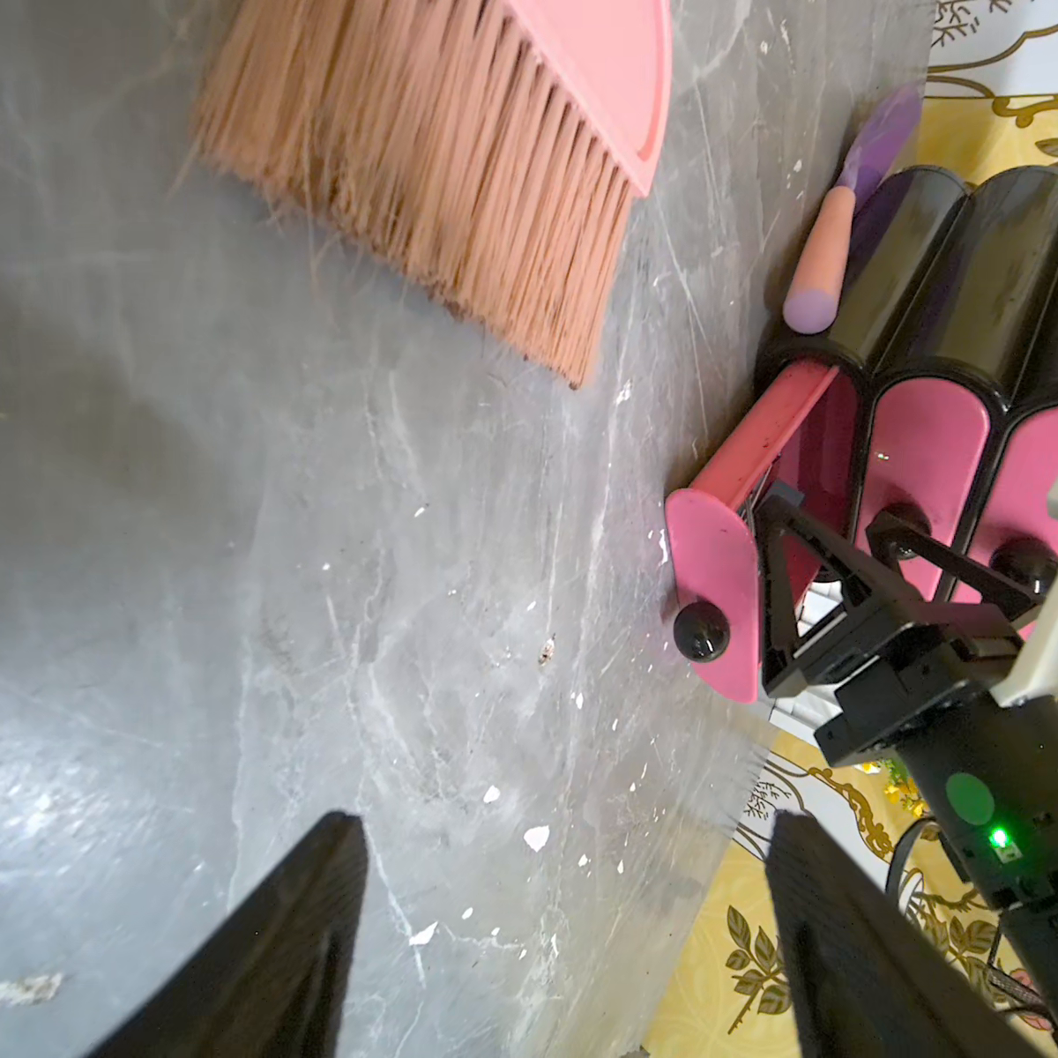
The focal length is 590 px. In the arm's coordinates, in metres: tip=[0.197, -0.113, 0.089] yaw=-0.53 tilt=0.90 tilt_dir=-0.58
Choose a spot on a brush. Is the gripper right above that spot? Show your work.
Brush: pixel (441, 157)
Where the gripper would land: (280, 626)
Gap right in the image ≈ 0.053 m
Gap up in the image ≈ 0.091 m
Image right, in the arm's axes = (cos(yaw), sin(yaw)) = (cos(-0.53), sin(-0.53)) = (0.863, -0.506)
Image up, in the arm's axes = (-sin(yaw), cos(yaw)) = (0.506, 0.863)
Move = gap right * image right + gap up * image up = 0.053 * (0.863, -0.506) + 0.091 * (0.506, 0.863) = (0.092, 0.052) m
Goal = tip + move = (0.197, -0.113) + (0.092, 0.052) = (0.289, -0.061) m
Distance to move = sqrt(0.092^2 + 0.052^2) = 0.106 m
Lined up (within 0.02 m)? 0.106 >= 0.02, so no
